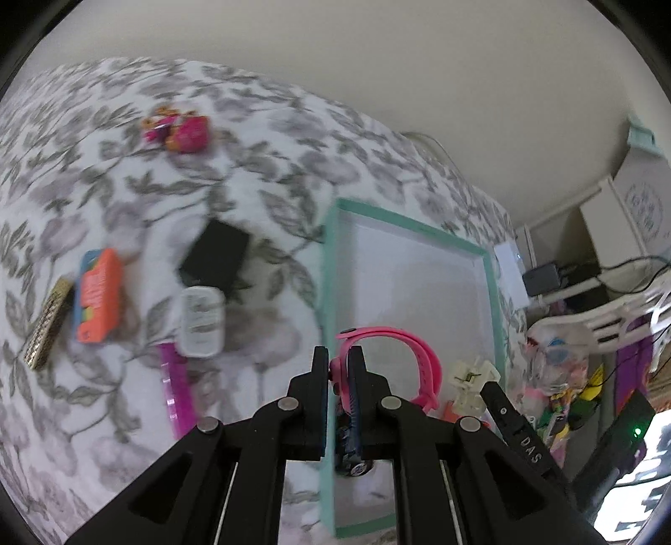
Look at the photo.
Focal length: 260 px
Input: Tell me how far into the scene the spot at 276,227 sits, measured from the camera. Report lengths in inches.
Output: Around 9 in.
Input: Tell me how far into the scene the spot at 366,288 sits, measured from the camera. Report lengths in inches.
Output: Around 10 in.
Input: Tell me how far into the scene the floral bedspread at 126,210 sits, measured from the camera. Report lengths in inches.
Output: Around 7 in.
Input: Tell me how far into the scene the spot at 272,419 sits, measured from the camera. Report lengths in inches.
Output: Around 3 in.
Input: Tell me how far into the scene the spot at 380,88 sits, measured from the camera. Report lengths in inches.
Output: Around 12 in.
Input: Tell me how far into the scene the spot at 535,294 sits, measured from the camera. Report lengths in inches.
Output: Around 13 in.
